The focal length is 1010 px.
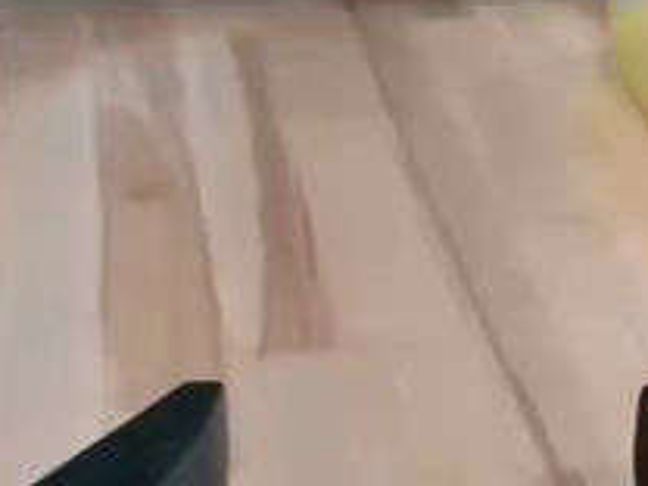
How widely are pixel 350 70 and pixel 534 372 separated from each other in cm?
21.7

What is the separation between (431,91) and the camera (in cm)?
51.4

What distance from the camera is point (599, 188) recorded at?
459 mm

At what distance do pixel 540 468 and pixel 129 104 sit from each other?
0.26 m

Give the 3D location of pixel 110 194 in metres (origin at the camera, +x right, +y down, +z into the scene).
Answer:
(-0.089, -0.020, 0.429)

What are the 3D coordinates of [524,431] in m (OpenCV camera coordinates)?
(0.069, 0.065, 0.346)

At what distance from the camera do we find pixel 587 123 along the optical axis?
19.73 inches

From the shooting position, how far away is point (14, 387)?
1.131 ft

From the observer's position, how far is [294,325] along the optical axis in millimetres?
377

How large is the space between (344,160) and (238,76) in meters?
0.08

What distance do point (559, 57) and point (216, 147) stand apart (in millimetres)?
206

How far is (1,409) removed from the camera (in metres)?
0.34

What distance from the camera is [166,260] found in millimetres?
400

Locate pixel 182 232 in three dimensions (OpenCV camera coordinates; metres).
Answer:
(-0.057, -0.004, 0.414)

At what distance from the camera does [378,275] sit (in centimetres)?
40.2

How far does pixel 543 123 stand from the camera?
498 millimetres

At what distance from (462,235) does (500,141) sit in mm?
77
